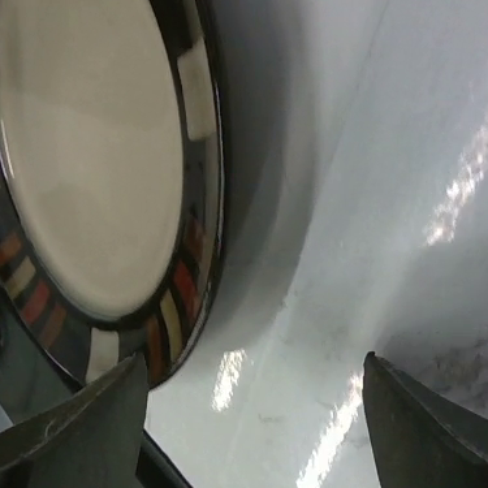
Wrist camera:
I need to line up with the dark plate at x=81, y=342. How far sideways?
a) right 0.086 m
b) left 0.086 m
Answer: b
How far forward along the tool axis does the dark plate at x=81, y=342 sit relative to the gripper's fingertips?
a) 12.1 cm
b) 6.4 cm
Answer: b
